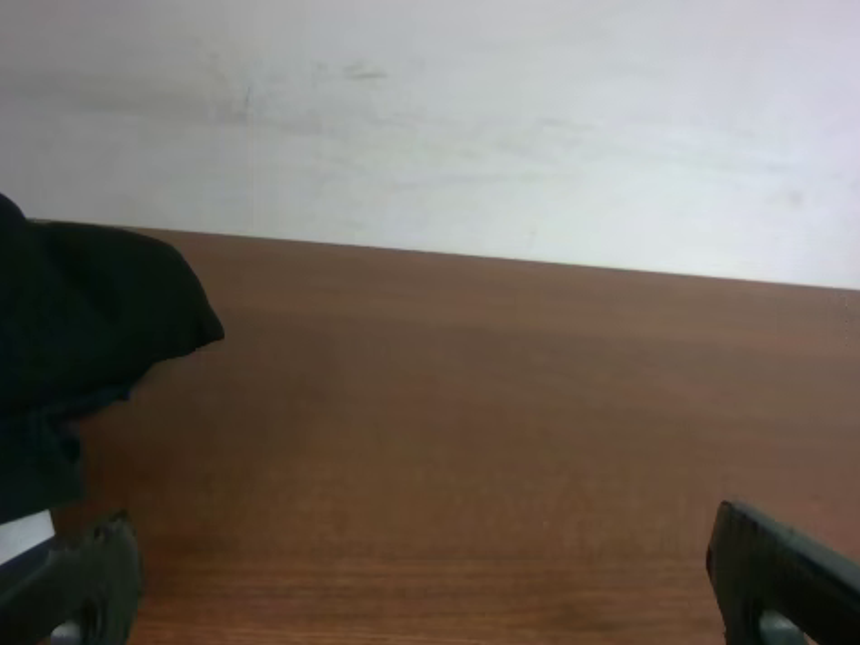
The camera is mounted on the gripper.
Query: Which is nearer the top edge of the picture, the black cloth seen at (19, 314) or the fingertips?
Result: the black cloth seen at (19, 314)
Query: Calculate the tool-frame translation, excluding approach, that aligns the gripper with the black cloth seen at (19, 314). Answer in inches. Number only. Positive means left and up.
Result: [6.5, -1.1]
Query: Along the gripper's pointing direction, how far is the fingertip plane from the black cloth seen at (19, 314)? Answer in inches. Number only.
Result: 5.6
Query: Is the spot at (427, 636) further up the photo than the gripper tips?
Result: no
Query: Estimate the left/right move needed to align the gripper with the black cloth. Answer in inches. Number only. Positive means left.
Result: 6.5
